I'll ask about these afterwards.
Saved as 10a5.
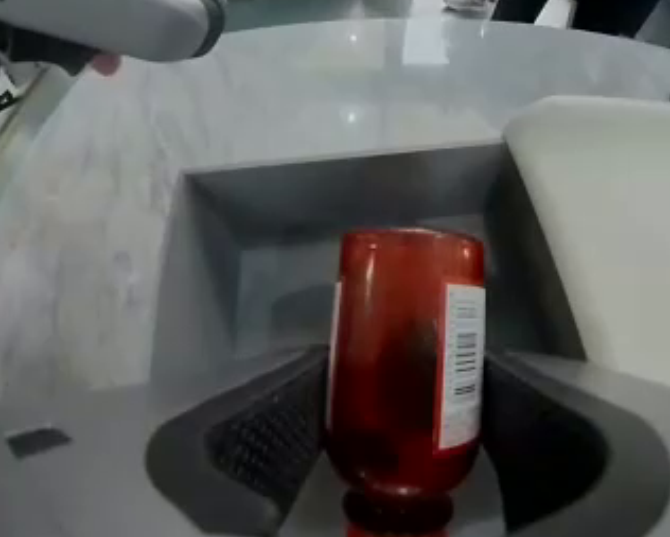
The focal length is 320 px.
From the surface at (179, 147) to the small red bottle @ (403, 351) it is 19.8 cm.
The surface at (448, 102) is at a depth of 19.5 cm.
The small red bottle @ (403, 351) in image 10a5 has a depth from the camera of 8.1 cm.
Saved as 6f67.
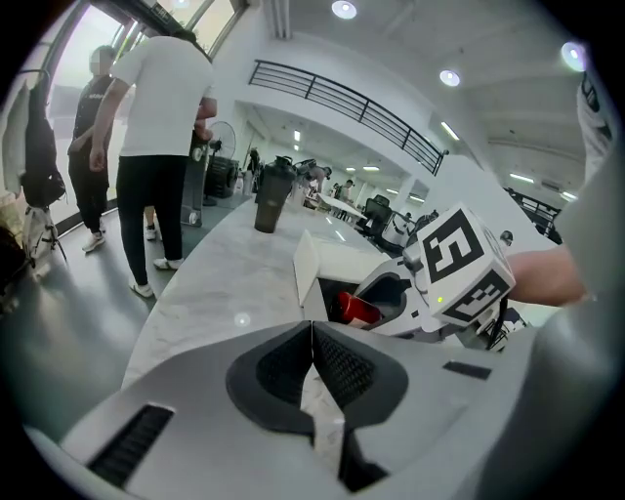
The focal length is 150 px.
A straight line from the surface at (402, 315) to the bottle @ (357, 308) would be 5.8 cm long.
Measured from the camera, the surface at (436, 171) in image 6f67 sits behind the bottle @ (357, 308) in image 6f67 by 360.5 cm.
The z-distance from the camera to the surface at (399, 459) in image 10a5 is 8.0 cm.
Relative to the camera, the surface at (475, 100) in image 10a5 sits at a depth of 19.4 cm.
